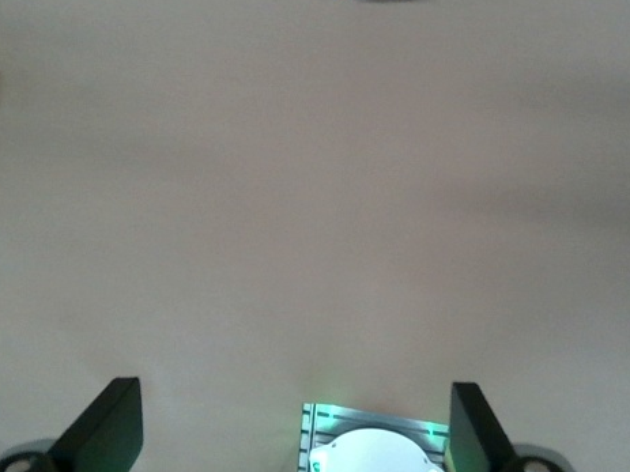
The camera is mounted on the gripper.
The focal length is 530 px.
How much farther the spot at column 2, row 328 is than the spot at column 41, row 56 from the camera: 211mm.
The distance from the spot at column 231, row 142 to the spot at column 41, row 56 is 210mm.
The spot at column 212, row 78 lies at a distance from the spot at column 395, row 45 of about 181mm.
The z-distance from the camera to the spot at column 191, row 275 is 642mm.
Depth comparison of the spot at column 231, row 142 and the spot at column 395, row 45: the farther is the spot at column 231, row 142.
